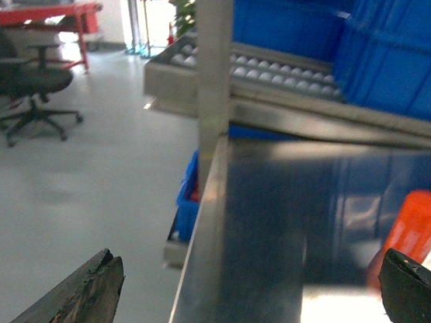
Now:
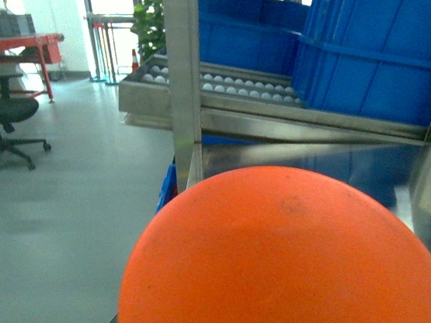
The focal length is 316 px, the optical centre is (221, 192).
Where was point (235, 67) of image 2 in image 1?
[272, 50]
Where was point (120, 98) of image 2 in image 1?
[146, 81]
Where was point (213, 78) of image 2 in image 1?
[247, 61]
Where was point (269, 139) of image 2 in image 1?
[301, 136]
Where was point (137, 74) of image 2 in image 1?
[167, 55]
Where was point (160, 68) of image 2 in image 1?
[192, 48]
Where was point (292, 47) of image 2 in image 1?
[337, 31]
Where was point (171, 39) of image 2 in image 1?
[202, 21]
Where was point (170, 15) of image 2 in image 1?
out of view
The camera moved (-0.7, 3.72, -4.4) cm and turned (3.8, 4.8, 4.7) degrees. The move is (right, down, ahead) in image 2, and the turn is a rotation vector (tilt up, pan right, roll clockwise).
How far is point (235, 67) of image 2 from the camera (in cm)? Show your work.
Match in image 1: (272, 50)
Lens distortion: small
Without the rotation = (272, 50) rotated by (-3.8, -4.8, -4.7) degrees = (234, 73)
Disparity in y = 73 - 67 = 6 px, too small to triangulate
Depth by eye ~ 116.3 cm
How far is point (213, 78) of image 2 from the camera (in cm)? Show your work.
Match in image 1: (247, 61)
Lens distortion: small
Without the rotation = (247, 61) rotated by (-3.8, -4.8, -4.7) degrees = (210, 85)
Disparity in y = 85 - 78 = 7 px, too small to triangulate
Depth by eye ~ 110.6 cm
